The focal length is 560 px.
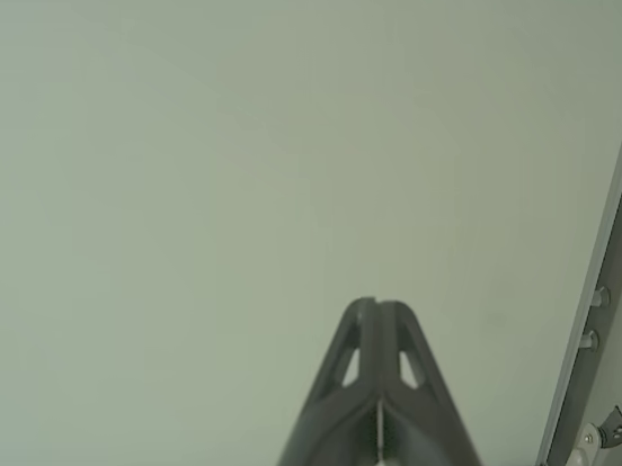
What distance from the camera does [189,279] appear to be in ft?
2.669

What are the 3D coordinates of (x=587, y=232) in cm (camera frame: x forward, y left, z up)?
(77.7, -40.5, 0.1)

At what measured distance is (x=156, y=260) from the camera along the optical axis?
800mm

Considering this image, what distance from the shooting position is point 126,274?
2.646 feet

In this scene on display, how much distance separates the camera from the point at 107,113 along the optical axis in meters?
0.712

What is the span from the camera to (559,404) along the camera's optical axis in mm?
931

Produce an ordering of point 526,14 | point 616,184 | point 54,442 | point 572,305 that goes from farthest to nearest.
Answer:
point 54,442, point 572,305, point 616,184, point 526,14

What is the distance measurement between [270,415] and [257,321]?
194 mm

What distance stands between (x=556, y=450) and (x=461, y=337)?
1.293 feet

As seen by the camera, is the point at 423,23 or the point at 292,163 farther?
the point at 292,163

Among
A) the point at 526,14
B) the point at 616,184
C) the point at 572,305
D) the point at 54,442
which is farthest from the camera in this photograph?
the point at 54,442

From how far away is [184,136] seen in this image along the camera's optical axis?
726mm

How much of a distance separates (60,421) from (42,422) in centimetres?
2.8

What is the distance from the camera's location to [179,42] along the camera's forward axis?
67.8 cm

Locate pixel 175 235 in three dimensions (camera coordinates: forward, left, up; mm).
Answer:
(784, 186, -6)

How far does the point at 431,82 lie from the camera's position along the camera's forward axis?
0.690m

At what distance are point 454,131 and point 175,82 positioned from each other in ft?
1.163

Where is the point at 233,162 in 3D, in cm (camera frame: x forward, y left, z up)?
(74.0, 9.9, 9.1)

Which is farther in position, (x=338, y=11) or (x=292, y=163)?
(x=292, y=163)

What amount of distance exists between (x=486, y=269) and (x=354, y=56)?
36.2 cm

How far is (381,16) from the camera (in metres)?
0.659

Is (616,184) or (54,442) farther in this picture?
(54,442)

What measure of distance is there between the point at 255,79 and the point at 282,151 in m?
0.095
